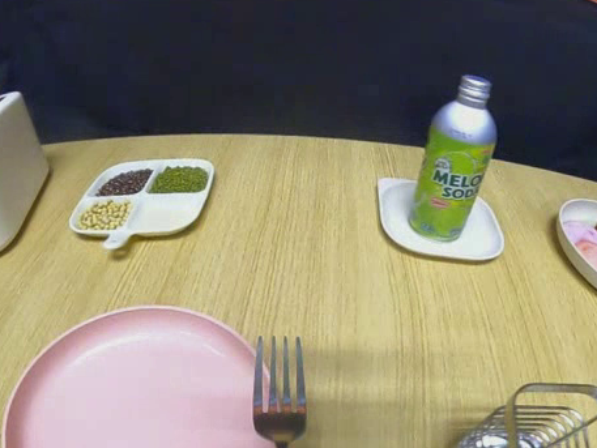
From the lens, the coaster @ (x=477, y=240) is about 416 millimeters away.
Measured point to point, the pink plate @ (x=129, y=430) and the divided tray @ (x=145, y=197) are 283 millimeters apart.
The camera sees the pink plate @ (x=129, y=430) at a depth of 237 millimeters.
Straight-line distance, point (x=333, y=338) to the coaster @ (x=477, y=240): 205 millimeters.
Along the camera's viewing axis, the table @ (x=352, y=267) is 383 millimeters out.
